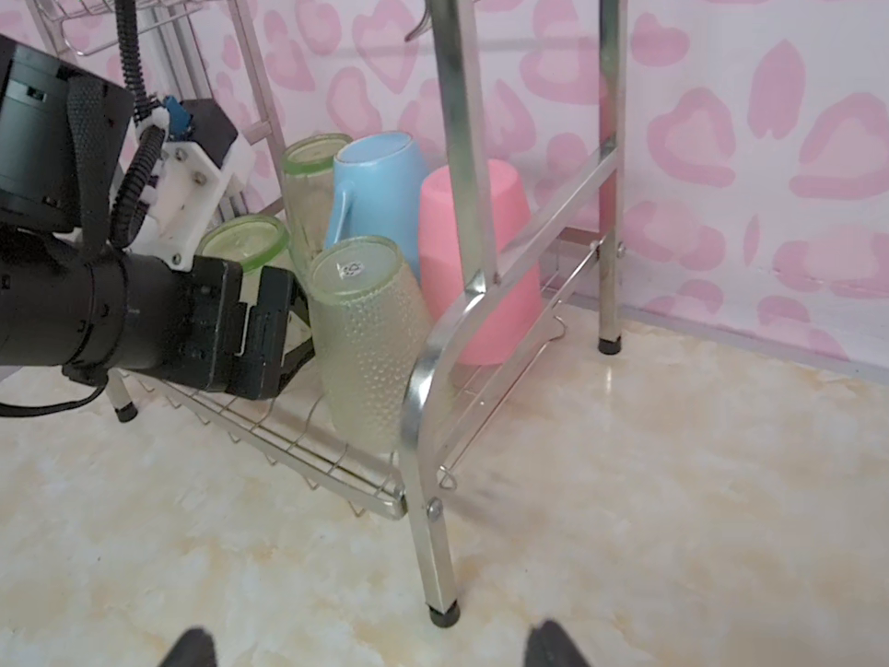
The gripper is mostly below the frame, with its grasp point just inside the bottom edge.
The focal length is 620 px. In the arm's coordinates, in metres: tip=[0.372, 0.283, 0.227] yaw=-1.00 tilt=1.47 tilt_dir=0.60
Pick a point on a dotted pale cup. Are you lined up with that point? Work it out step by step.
Dotted pale cup: pixel (365, 345)
Going straight down, the gripper lands: below the image
Gap right in the image ≈ -0.017 m
Gap up in the image ≈ 0.207 m
Image right, in the arm's axes = (cos(yaw), sin(yaw)) = (cos(-1.00), sin(-1.00)) = (0.540, -0.841)
Image up, in the arm's axes = (-sin(yaw), cos(yaw)) = (0.841, 0.540)
Move = gap right * image right + gap up * image up = -0.017 * (0.540, -0.841) + 0.207 * (0.841, 0.540) = (0.165, 0.126) m
Target = tip + move = (0.372, 0.283) + (0.165, 0.126) = (0.537, 0.409) m
Distance to move = sqrt(0.165^2 + 0.126^2) = 0.208 m
Lined up (within 0.02 m)? 0.208 >= 0.02, so no
